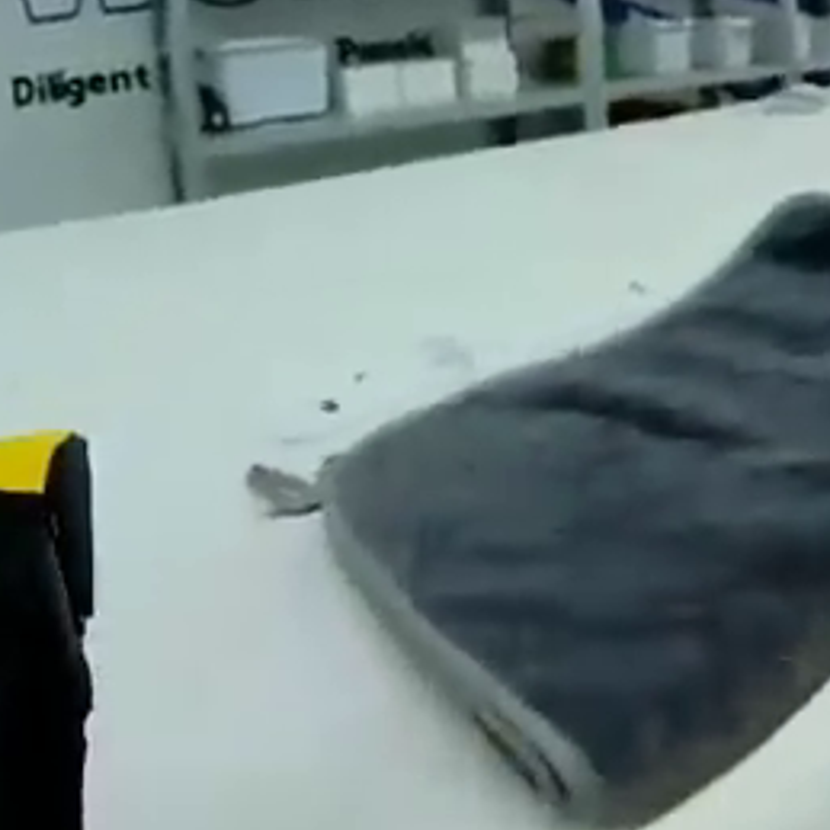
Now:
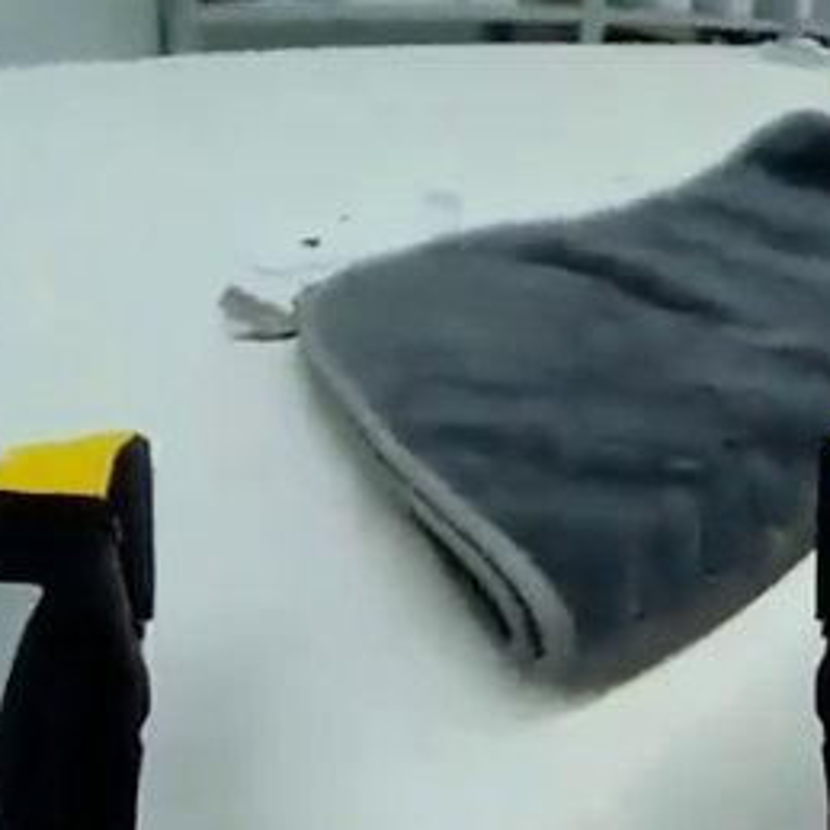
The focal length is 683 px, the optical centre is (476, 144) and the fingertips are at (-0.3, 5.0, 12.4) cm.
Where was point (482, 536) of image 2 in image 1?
[505, 705]
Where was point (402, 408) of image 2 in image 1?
[422, 582]
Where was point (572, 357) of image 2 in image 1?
[578, 511]
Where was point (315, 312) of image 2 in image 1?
[336, 486]
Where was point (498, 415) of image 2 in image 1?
[511, 581]
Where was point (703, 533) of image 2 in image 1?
[714, 677]
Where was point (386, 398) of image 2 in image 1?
[407, 573]
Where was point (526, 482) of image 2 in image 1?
[542, 646]
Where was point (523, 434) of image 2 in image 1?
[536, 600]
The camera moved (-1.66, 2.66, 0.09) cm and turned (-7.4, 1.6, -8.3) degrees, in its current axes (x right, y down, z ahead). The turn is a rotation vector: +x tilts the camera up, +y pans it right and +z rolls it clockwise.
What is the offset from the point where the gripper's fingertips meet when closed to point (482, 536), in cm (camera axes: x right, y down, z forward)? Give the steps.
Match in image 1: (505, 705)
Lens distortion: too large to triangulate
Depth by eye ≈ 13.0 cm
Right of the camera ≈ 0.1 cm
Down from the camera ≈ 8.5 cm
Offset = (right, down, depth) - fingertips = (0.1, 8.5, 13.0) - (-0.3, 5.0, 12.4) = (0.4, 3.5, 0.6) cm
Between the fingers? no
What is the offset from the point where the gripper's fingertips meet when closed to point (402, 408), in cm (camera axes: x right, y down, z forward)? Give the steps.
Match in image 1: (422, 582)
Lens distortion: too large to triangulate
Depth by eye ≈ 17.6 cm
Right of the camera ≈ -2.0 cm
Down from the camera ≈ 7.2 cm
Offset = (right, down, depth) - fingertips = (-2.0, 7.2, 17.6) - (-0.3, 5.0, 12.4) = (-1.7, 2.2, 5.2) cm
Between the fingers? no
